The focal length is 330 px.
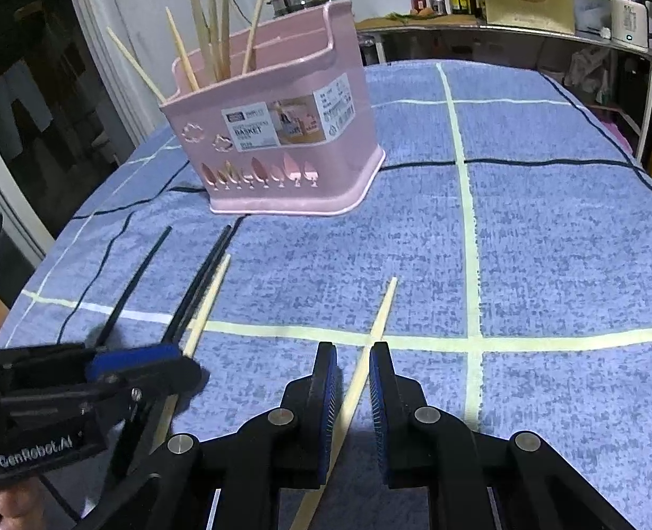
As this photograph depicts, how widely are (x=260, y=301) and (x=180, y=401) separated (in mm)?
75

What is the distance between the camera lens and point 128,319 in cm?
21.4

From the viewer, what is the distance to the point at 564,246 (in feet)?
0.492

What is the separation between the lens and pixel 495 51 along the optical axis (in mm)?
1008

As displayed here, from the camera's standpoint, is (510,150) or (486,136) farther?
(486,136)

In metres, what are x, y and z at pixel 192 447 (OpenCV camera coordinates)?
(-0.033, 0.043, 0.064)

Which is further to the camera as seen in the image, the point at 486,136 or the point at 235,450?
the point at 486,136

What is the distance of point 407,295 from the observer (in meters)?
0.163

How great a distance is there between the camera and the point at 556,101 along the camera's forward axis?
282 mm

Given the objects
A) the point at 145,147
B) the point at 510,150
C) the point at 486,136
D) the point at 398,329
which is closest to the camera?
the point at 398,329

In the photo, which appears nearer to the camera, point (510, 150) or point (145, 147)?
point (510, 150)

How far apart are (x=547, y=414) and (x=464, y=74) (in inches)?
17.90

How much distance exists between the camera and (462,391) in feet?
0.397

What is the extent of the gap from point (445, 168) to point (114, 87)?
1.354m

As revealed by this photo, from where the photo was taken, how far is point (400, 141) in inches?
11.01

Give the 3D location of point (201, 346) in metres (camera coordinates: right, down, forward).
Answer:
(-0.073, 0.047, 0.177)

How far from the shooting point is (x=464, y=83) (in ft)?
1.180

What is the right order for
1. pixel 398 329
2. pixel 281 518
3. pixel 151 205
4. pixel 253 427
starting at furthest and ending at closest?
pixel 151 205 > pixel 398 329 > pixel 281 518 > pixel 253 427

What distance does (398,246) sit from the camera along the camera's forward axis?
18.6 cm

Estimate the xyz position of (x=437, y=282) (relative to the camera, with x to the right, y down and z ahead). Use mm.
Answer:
(58, 9, 163)

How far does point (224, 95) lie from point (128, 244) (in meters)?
0.192

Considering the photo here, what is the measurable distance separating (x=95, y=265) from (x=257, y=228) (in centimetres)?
20.6

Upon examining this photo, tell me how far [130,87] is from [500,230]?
4.329 ft
